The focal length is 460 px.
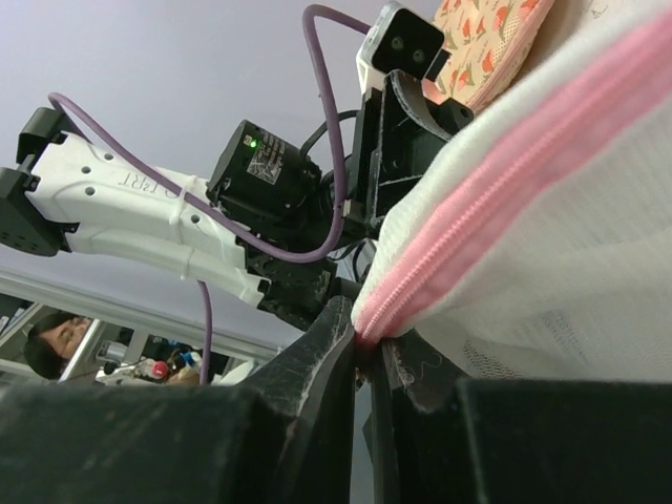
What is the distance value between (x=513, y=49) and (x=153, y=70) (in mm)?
541

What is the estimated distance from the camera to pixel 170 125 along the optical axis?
28.82 inches

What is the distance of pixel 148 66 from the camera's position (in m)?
0.701

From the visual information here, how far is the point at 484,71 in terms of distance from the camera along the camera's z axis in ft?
1.365

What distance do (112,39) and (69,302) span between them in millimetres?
414

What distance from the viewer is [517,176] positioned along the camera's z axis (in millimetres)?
105

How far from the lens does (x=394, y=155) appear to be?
0.261 metres

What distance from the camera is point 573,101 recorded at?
100mm

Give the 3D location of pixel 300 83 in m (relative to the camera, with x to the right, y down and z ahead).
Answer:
(-0.054, -0.268, 0.730)

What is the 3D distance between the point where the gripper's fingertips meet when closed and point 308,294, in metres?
0.349

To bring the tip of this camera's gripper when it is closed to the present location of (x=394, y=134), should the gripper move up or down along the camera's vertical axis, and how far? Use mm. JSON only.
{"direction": "up", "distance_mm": 86}

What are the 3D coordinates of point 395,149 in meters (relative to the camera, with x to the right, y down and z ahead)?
(0.035, -0.059, 0.263)

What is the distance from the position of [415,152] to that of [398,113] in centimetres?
2.7

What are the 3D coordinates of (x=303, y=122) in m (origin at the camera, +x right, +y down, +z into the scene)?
(-0.051, -0.212, 0.751)

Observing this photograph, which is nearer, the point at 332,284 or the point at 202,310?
the point at 332,284

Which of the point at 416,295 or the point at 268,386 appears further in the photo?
the point at 416,295

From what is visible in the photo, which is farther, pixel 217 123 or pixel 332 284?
pixel 217 123

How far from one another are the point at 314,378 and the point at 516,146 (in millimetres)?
70

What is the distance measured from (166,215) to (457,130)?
0.824ft

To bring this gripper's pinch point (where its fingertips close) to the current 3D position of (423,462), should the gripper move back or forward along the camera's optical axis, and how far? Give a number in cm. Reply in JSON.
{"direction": "back", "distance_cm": 9.6}

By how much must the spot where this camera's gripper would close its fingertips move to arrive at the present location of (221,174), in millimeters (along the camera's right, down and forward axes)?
(-85, -70, 162)

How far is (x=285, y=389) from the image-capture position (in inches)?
2.97

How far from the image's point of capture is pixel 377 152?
0.265 m

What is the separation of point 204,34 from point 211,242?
0.437 meters

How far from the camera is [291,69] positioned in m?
0.721

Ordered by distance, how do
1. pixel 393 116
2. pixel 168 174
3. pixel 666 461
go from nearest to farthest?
pixel 666 461 → pixel 393 116 → pixel 168 174

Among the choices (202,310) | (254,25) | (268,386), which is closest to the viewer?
(268,386)
